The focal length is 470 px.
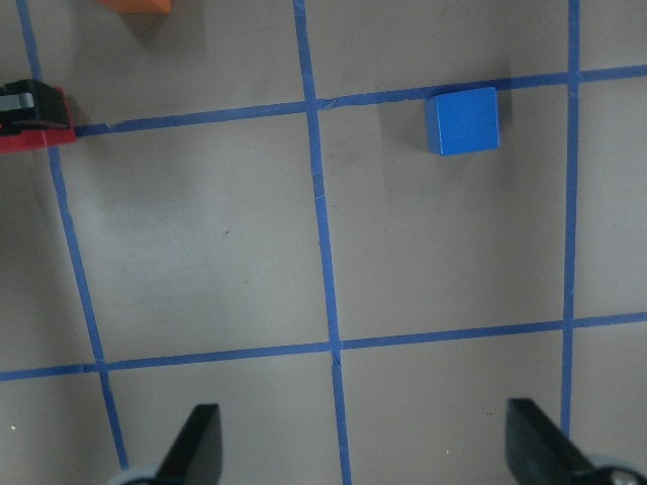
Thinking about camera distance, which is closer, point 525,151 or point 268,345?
point 525,151

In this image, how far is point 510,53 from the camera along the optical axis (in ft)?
1.372

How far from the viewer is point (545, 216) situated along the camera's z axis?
0.453 meters

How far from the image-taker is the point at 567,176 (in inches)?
17.47

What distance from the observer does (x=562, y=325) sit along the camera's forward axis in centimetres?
47.9

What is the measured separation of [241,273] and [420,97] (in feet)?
0.783

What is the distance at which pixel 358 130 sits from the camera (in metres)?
0.435

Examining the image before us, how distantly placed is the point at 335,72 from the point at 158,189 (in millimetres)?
199

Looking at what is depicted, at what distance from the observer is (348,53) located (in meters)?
0.419

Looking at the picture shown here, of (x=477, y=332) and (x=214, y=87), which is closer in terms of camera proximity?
(x=214, y=87)

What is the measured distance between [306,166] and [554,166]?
0.233 metres

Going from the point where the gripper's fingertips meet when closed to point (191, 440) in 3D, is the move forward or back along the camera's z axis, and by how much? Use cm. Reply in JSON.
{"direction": "back", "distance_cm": 3.8}

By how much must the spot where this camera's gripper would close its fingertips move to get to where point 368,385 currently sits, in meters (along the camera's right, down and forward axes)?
(0.033, 0.093, 0.336)

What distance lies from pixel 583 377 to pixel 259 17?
1.574ft

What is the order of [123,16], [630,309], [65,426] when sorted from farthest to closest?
[65,426] > [630,309] > [123,16]

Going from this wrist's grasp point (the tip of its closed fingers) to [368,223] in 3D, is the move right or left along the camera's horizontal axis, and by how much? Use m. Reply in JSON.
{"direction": "right", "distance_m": 0.030}

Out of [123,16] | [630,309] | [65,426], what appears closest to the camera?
[123,16]

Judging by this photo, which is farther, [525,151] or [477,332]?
[477,332]

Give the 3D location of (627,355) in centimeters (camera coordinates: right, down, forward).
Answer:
(31.3, 11.7, 48.6)

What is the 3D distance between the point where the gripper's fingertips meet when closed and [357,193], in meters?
0.307

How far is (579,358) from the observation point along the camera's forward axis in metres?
0.487

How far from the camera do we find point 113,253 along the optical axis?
0.464m

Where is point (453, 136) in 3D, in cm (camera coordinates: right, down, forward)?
(10.5, -8.7, 38.8)

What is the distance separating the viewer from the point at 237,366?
49.3cm

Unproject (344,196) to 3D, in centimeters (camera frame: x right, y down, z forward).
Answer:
(1.8, -4.4, 45.0)

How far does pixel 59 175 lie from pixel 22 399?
25.1cm

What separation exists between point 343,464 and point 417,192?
30.9 centimetres
